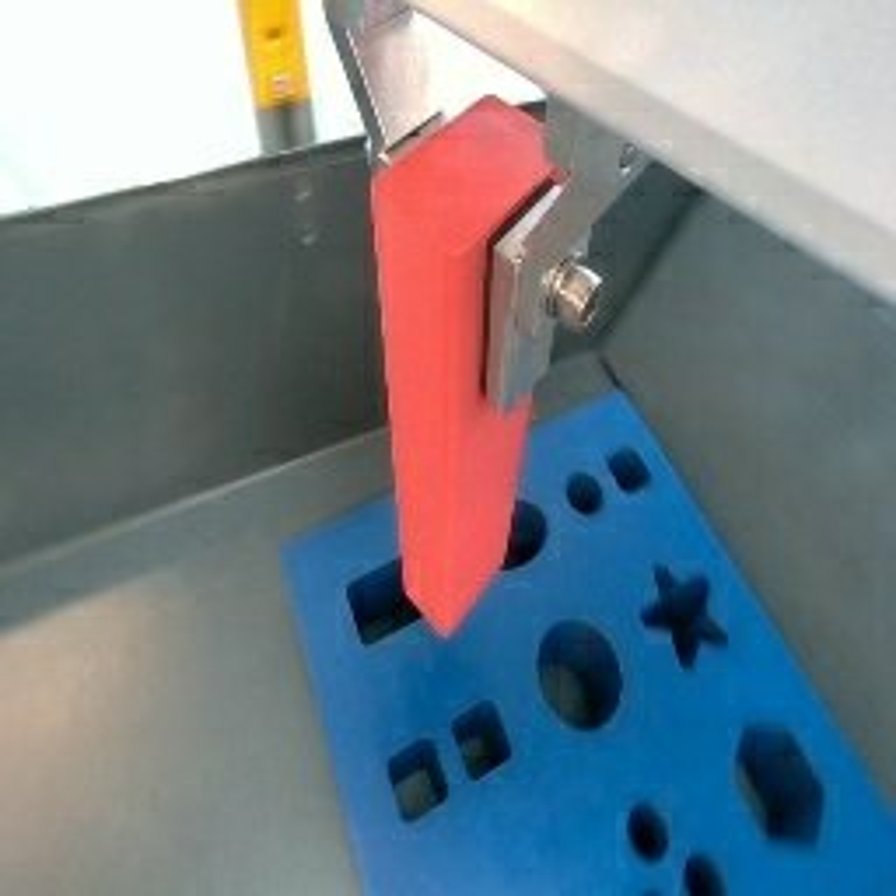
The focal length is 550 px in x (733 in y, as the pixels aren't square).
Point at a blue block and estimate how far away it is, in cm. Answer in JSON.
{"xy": [621, 715], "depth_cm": 26.4}
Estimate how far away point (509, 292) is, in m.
0.11
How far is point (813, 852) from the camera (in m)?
0.24
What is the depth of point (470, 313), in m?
0.12
